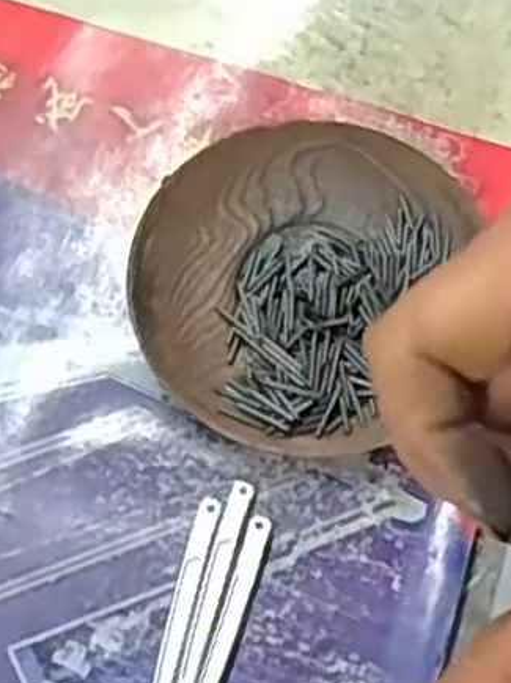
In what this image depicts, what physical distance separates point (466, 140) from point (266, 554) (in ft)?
0.540

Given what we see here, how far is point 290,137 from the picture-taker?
1.196 ft

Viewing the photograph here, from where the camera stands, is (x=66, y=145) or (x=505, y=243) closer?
(x=505, y=243)

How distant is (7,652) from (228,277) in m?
0.134

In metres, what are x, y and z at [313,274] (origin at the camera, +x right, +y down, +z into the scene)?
(0.020, -0.023, 0.351)

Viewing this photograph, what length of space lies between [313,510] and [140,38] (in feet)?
0.615

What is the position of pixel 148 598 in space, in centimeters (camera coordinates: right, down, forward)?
(-3.2, 7.7, 32.7)

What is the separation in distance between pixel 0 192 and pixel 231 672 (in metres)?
0.179

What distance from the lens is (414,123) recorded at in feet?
1.243

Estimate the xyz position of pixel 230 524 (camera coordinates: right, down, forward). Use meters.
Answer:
(-0.007, 0.056, 0.330)

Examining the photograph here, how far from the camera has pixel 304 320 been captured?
342 mm

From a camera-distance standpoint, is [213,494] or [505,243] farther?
[213,494]

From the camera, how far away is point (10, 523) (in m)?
0.333

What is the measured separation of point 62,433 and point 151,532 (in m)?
0.043

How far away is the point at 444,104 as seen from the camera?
1.255ft

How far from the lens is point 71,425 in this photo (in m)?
0.344

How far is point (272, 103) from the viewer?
383 millimetres

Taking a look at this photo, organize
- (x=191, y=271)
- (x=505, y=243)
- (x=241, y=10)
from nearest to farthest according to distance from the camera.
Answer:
(x=505, y=243)
(x=191, y=271)
(x=241, y=10)

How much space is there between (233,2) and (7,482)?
0.648 feet

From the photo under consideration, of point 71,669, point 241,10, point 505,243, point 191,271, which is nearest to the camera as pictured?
point 505,243

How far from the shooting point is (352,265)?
0.351 metres

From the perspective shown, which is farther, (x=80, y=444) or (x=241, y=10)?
(x=241, y=10)

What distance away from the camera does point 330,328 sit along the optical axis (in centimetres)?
33.9
